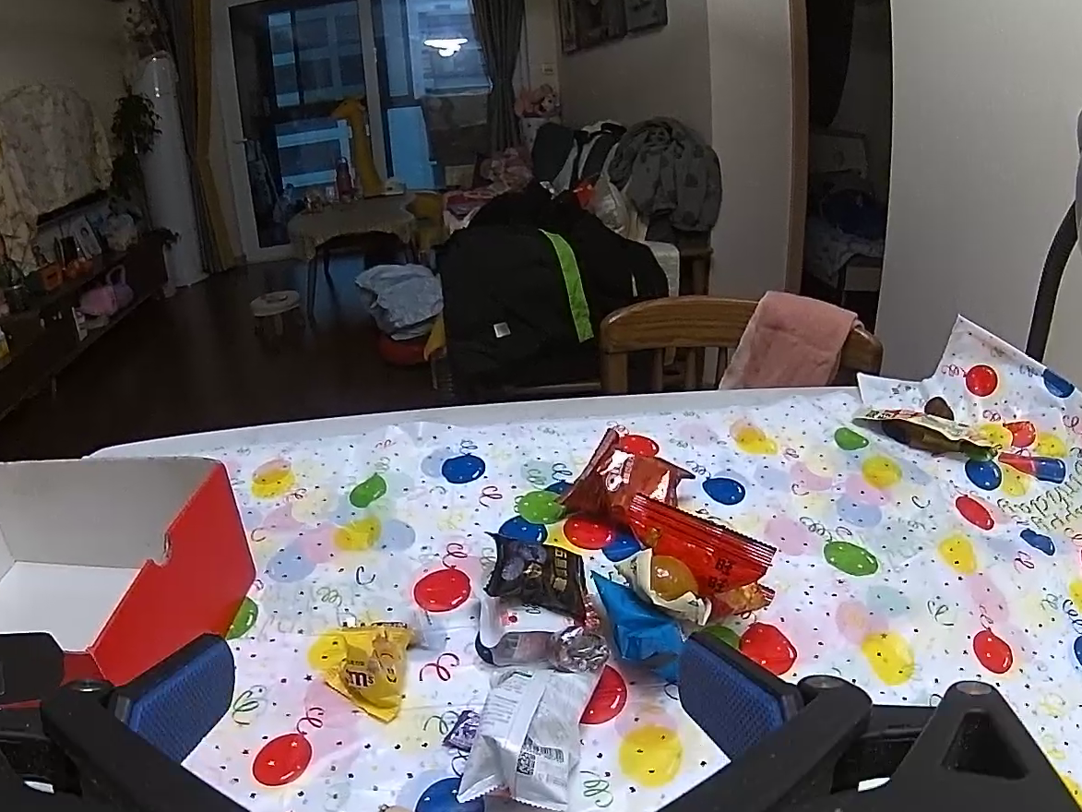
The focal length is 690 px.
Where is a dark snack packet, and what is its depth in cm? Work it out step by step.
Position in the image: (533, 574)
Edges: (495, 563), (584, 589)
Apparent size = sqrt((584 - 495)**2 + (589 - 563)**2) = 93 px
Physical size ~ 6.0 cm
Depth = focal length * physical size / apparent size = 690 * 6.0 / 93 = 44.5 cm
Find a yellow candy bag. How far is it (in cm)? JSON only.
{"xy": [369, 674], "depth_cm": 41.4}
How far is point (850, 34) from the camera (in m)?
3.392
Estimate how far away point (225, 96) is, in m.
4.280
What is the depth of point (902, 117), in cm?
95.1
